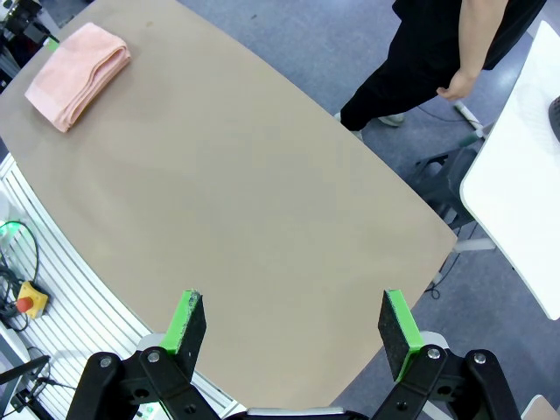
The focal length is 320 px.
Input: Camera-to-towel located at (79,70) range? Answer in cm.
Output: 58.6 cm
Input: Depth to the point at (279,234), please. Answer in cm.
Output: 64.2 cm
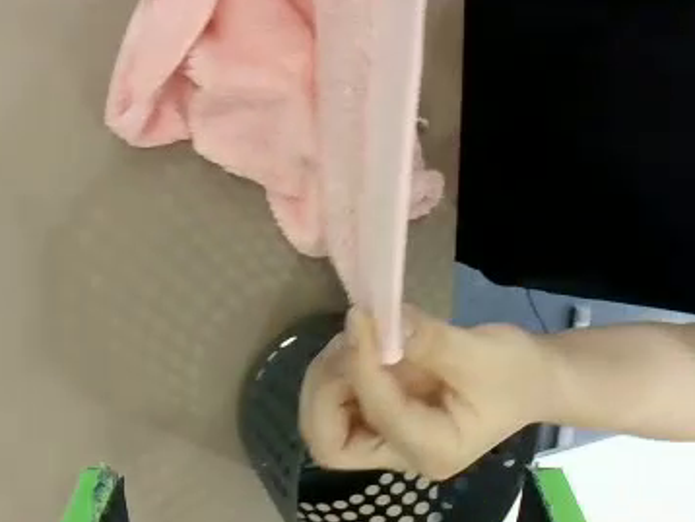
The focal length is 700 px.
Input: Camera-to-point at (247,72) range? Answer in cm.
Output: 57.8 cm
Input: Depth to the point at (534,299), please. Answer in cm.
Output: 216.1 cm
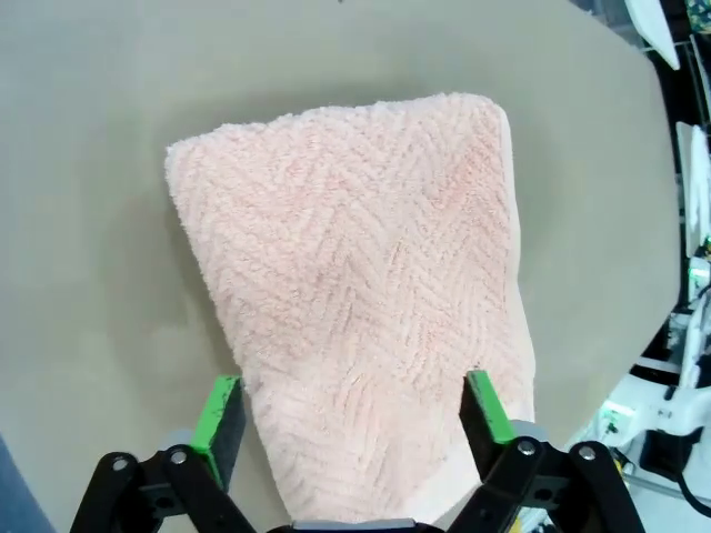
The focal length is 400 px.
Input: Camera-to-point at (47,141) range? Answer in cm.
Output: 15.0 cm
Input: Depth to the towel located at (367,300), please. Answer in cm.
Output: 18.8 cm
